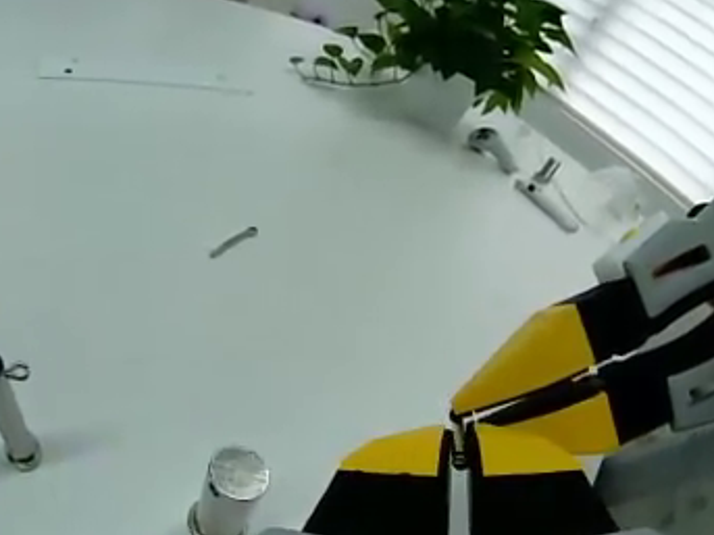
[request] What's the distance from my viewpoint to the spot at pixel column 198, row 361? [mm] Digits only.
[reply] 226
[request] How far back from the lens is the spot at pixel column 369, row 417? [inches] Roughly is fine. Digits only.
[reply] 10
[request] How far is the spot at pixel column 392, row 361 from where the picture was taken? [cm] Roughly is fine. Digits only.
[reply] 30
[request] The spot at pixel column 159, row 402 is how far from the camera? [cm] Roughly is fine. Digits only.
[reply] 20
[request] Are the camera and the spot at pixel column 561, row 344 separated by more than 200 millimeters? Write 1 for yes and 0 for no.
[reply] 0
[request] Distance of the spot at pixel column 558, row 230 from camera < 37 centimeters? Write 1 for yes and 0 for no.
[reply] 0
